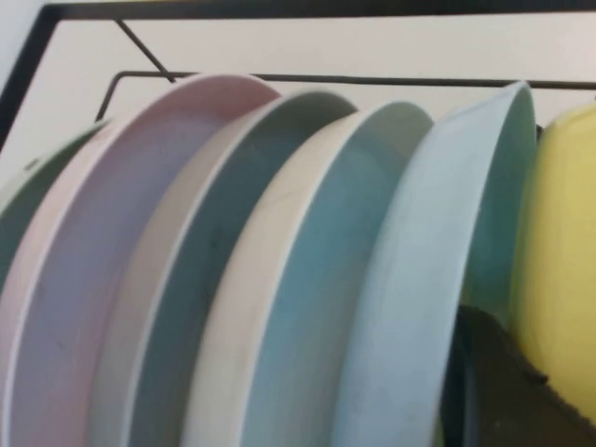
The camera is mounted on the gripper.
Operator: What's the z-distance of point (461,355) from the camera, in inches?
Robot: 3.6 inches
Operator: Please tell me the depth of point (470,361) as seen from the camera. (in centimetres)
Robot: 8.5 centimetres
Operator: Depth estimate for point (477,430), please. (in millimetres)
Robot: 68 millimetres
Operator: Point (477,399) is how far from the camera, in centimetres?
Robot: 7.6 centimetres
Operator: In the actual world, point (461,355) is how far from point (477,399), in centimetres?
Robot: 1.5 centimetres
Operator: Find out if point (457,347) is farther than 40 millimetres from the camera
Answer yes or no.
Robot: yes
